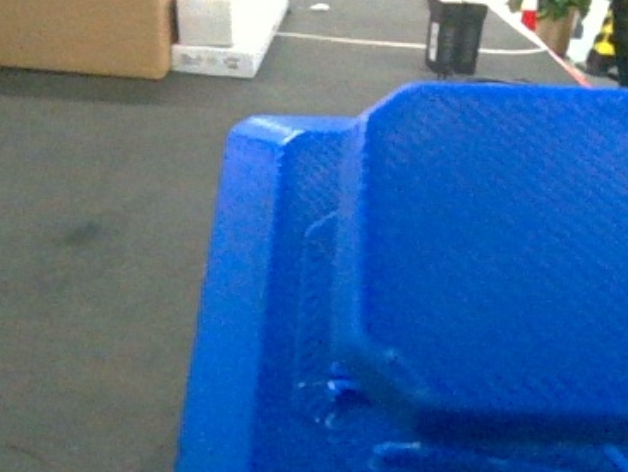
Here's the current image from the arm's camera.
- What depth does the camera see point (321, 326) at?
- That's 0.080 m.
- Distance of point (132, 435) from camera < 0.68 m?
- yes
